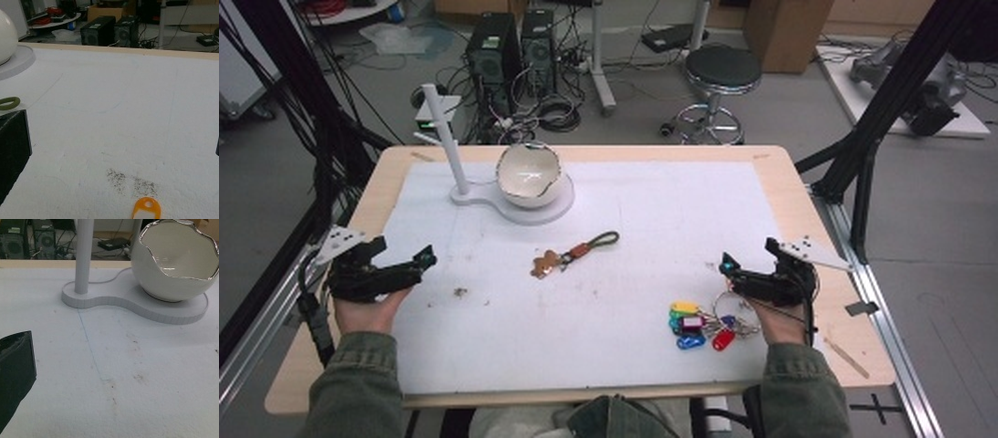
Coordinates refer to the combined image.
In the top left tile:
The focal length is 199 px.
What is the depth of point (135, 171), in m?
0.198
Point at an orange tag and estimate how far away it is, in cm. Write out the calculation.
Location: (146, 209)
Endpoints: (133, 208), (160, 208)
Size in pixels = 160 - 133 = 27 px
Physical size ≈ 2.3 cm
Distance from the camera = focal length * physical size / size in pixels = 199 * 2.3 / 27 = 17.0 cm
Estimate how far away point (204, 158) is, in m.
0.202
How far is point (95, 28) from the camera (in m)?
1.561
